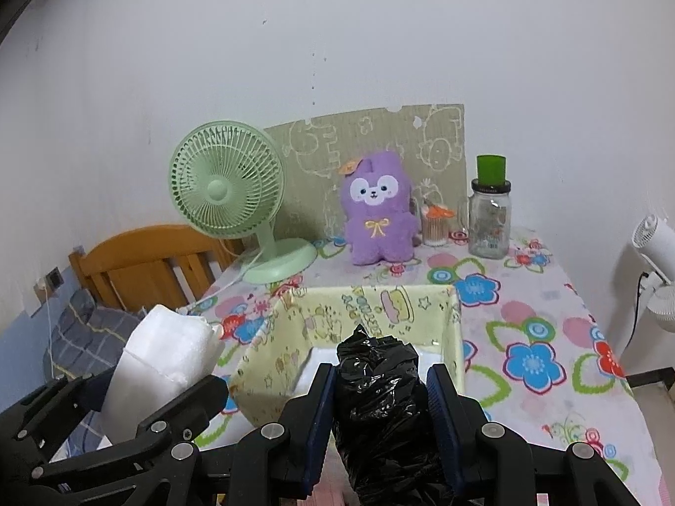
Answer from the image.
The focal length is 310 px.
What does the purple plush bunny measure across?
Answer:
approximately 12.0 cm
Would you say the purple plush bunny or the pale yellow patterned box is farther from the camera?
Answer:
the purple plush bunny
